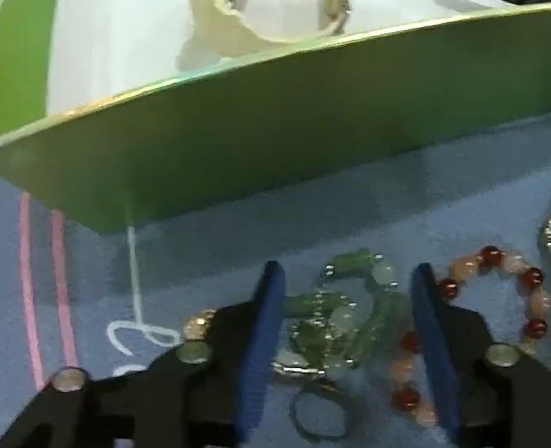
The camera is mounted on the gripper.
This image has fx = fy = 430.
distance from camera to the green box at (346, 135)? Answer in inches.
Answer: 5 inches
What's the spatial distance between the green box at (346, 135) and the green beads at (346, 315)? Answer in inches.
Answer: 2 inches
Need depth of the green beads at (346, 315) from the camera. Answer in inches.
Answer: 5 inches
Camera distance of the surface at (55, 281)? Answer in inches.
Answer: 6 inches
Is the surface at (456, 317) out past 1.7 inches from the camera?
Answer: yes
Please compute the straight-line distance between the surface at (76, 347) and the surface at (499, 40). Answer in inches.
Answer: 7 inches
How do the surface at (499, 40) and the surface at (82, 218) compare, which is closer to the camera?
Answer: the surface at (499, 40)
